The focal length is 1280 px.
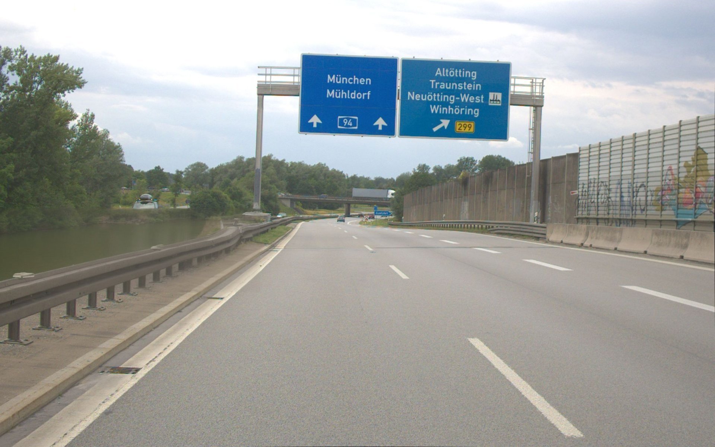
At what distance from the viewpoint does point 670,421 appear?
922 cm

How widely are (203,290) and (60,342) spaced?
27.7ft

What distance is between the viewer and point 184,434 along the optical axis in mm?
8645

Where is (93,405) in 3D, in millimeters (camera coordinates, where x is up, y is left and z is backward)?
(-1424, 2012, -9804)

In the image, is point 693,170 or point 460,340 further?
point 693,170

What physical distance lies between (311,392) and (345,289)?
12.8 meters

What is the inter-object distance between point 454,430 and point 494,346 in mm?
5268

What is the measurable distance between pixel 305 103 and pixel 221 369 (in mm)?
56907

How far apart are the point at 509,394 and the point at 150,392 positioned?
296 cm

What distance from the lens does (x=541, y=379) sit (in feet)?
37.3

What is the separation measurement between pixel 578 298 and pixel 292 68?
1910 inches

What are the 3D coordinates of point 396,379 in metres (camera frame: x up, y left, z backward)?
(-1.42, -0.37, -11.38)

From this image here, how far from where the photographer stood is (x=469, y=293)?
887 inches

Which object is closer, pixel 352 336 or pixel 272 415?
pixel 272 415

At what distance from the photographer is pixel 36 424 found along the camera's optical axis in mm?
8808

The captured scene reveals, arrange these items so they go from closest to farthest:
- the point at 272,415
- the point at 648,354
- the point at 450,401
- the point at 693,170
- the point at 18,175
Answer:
the point at 272,415 → the point at 450,401 → the point at 648,354 → the point at 693,170 → the point at 18,175

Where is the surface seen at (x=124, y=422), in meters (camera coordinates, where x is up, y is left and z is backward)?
(-1.43, 1.63, -9.04)

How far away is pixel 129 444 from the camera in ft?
26.9

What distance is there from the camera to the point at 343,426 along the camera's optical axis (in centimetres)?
889

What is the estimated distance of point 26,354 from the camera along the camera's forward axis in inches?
456

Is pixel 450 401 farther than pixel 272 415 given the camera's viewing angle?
Yes

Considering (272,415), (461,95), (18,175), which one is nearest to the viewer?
(272,415)

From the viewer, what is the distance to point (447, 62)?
68501mm
